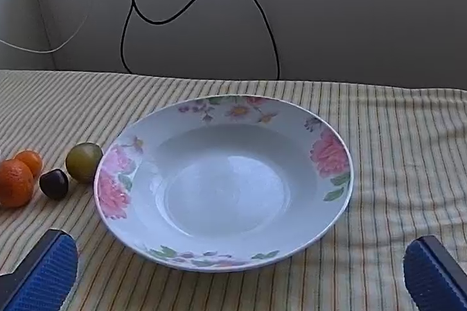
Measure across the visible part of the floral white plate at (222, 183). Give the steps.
Real size ~ 17.3 cm
Edges: (94, 183), (352, 183)
Size in the image = 352 - 94 = 258 px
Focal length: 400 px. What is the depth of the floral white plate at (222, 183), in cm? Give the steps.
Distance = focal length * real size / size in the image = 400 * 17.3 / 258 = 26.8 cm
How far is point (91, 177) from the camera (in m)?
0.298
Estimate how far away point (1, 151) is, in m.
0.348
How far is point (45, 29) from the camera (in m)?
0.662
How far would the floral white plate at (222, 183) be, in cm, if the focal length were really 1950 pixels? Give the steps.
Distance = focal length * real size / size in the image = 1950 * 17.3 / 258 = 130.8 cm
